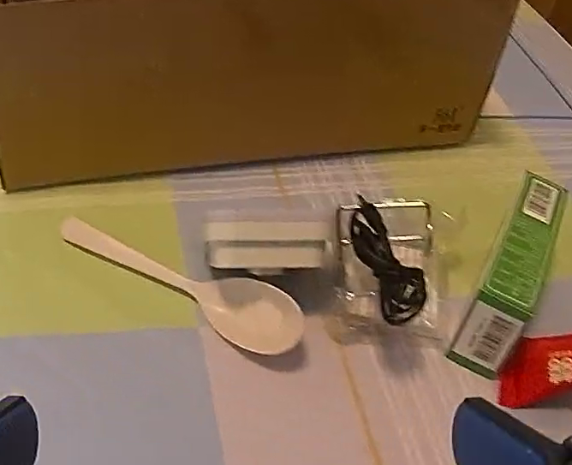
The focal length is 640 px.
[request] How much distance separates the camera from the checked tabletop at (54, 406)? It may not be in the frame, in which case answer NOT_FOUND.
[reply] The checked tabletop at (54, 406) sits about 11.0 inches away.
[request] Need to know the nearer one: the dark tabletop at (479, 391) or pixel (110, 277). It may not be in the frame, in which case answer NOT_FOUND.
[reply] NOT_FOUND
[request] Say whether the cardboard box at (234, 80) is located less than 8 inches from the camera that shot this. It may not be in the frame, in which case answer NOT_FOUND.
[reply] no
